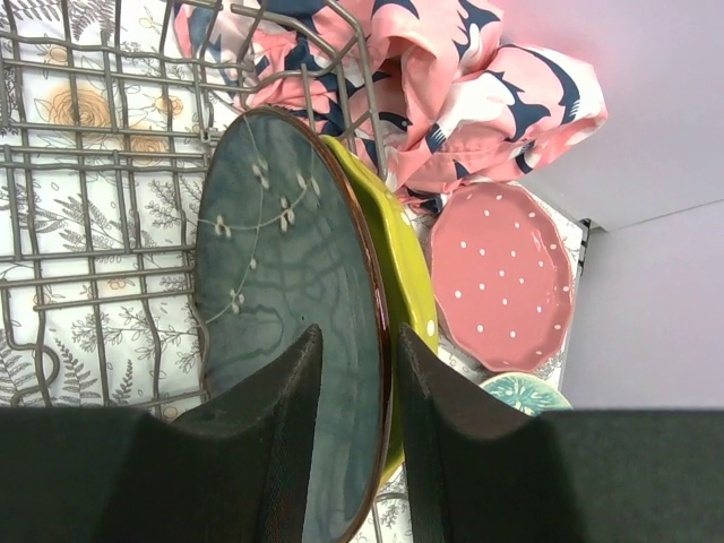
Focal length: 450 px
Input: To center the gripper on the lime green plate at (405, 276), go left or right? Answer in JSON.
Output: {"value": "right"}
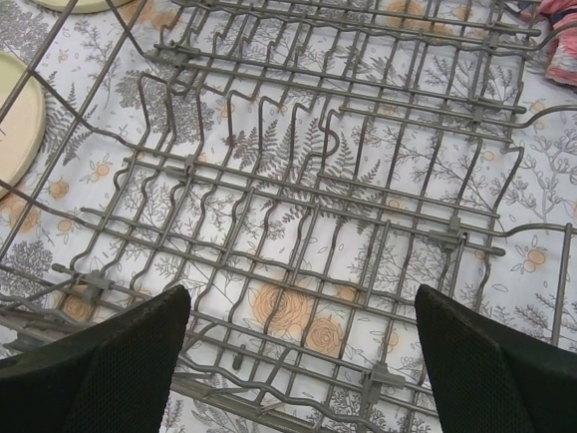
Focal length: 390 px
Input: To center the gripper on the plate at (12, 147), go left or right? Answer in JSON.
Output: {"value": "left"}
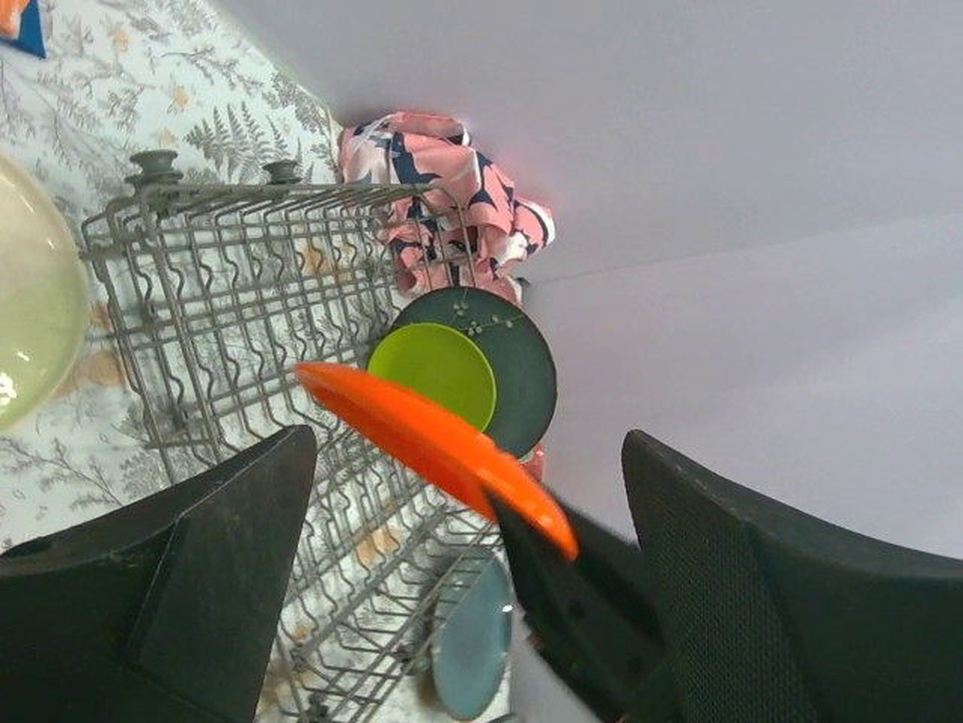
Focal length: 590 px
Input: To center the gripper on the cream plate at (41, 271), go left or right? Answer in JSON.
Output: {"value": "left"}
